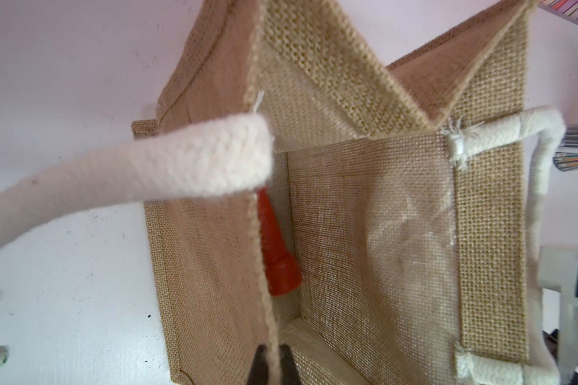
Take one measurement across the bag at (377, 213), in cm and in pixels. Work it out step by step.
Actual size ≈ 29.0 cm
Edges: (147, 223), (524, 208)
Size in pixels = √((524 - 147)² + (223 - 208)²) = 377 px
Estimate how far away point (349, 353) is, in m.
0.248
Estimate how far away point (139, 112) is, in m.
0.283
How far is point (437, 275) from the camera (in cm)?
17.0
